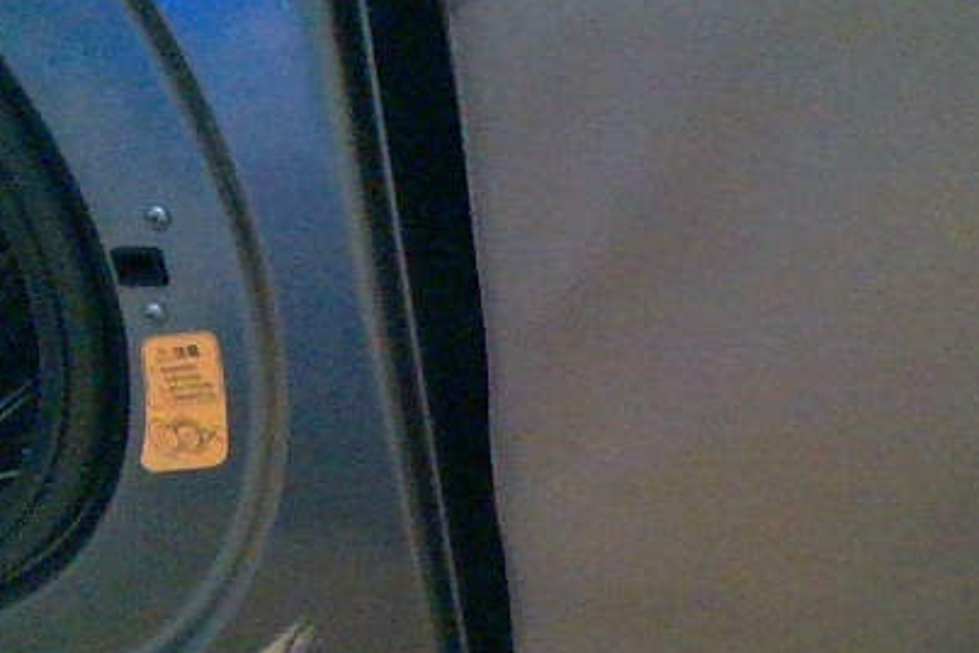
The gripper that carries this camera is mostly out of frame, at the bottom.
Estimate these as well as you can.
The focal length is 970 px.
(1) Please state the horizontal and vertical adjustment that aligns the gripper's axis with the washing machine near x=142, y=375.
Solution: 0.201 m left, then 0.108 m down.
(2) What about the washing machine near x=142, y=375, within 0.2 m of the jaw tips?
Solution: No.
